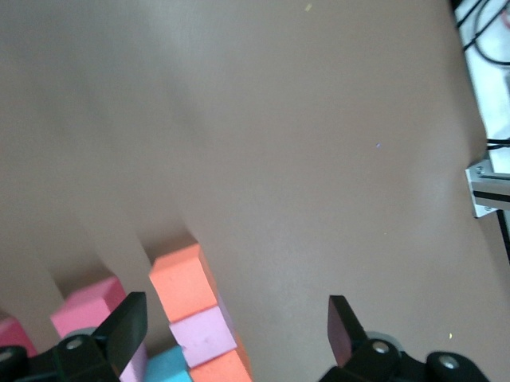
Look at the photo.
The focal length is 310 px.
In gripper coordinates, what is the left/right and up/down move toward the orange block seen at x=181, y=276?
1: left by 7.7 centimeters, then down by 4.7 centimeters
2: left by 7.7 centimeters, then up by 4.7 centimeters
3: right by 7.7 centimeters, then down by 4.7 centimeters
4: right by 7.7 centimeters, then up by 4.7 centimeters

1

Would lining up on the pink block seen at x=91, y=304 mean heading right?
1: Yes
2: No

2

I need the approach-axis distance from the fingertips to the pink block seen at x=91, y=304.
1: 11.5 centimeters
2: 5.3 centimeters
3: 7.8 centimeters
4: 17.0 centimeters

4

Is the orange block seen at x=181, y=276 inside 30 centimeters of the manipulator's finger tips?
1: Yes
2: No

1

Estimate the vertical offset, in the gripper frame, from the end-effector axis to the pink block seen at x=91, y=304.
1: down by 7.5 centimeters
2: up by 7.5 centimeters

1

